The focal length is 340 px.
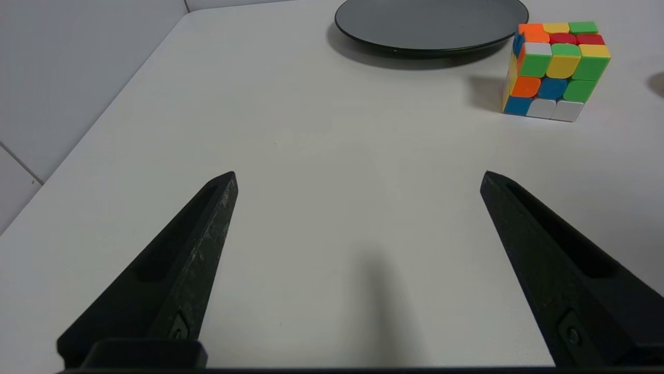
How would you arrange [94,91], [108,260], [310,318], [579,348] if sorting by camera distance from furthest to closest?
[94,91]
[108,260]
[310,318]
[579,348]

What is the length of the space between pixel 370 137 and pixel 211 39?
12.11 inches

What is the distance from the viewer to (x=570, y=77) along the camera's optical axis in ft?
0.814

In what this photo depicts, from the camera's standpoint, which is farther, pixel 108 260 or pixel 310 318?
pixel 108 260

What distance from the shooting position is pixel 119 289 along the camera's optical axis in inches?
2.78

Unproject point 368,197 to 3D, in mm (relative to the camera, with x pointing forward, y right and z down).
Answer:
(238, 28, 9)

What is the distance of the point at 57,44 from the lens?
0.991ft

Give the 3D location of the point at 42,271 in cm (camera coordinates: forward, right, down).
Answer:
(22.1, -19.1, 5.8)

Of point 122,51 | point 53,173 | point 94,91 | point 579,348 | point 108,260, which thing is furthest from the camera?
point 122,51

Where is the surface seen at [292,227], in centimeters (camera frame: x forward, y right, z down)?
(22.6, -2.4, 2.9)

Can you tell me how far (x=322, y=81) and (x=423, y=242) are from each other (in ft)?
0.701

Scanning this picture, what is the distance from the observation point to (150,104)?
354 mm

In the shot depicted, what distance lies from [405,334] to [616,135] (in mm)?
232

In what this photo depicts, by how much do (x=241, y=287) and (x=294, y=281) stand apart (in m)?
0.032

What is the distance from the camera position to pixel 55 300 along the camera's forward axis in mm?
205

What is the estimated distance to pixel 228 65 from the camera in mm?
400

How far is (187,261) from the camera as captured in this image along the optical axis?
0.079 m

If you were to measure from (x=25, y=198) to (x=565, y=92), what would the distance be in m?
0.436

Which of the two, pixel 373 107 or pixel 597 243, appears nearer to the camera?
pixel 597 243

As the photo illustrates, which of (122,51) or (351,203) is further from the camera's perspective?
(122,51)

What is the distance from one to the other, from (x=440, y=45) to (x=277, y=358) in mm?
352

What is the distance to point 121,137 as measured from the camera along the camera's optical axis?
317 millimetres

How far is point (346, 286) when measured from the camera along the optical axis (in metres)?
0.194
